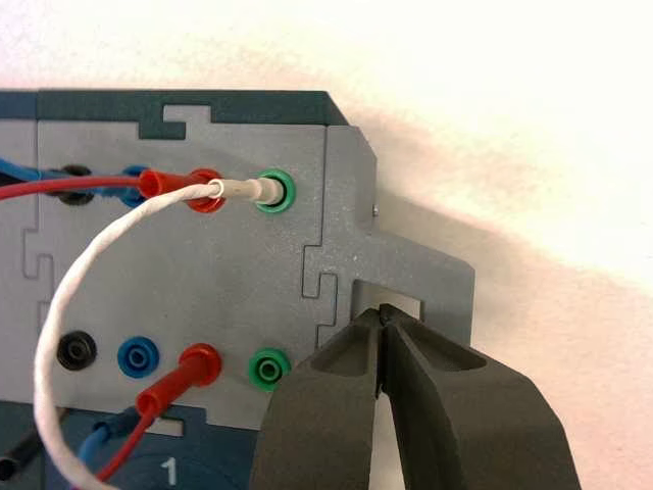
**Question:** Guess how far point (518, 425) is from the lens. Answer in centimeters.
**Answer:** Around 7 cm

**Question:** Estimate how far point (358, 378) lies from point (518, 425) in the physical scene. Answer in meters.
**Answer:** Around 0.03 m

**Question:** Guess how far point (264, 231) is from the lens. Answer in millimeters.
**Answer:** Around 149 mm

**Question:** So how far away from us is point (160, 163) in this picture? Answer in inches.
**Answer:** Around 6 in

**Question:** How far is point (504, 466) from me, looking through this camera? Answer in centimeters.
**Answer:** Around 7 cm

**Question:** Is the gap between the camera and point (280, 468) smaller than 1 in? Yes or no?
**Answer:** No

